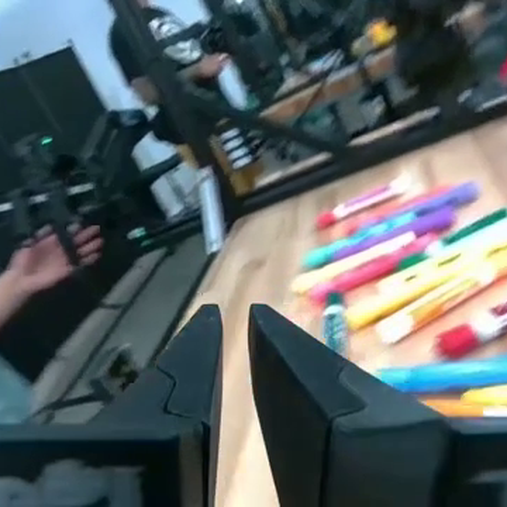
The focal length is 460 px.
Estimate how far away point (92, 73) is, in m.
3.385
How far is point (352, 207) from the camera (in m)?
0.577
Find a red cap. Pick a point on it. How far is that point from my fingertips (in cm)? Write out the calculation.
Where the fingertips would meet: pixel (244, 330), depth ~ 10.9 cm
Red cap: pixel (457, 340), depth ~ 30.1 cm
Forward = object depth - fingertip depth = 30.1 - 10.9 = 19.2 cm
Right of the fingertips ~ 15.9 cm
Down from the fingertips ~ 3.9 cm
Distance = sqrt(forward**2 + right**2 + down**2) = sqrt(19.2**2 + 15.9**2 + 3.9**2) = 25.2 cm
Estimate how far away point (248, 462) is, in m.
0.313
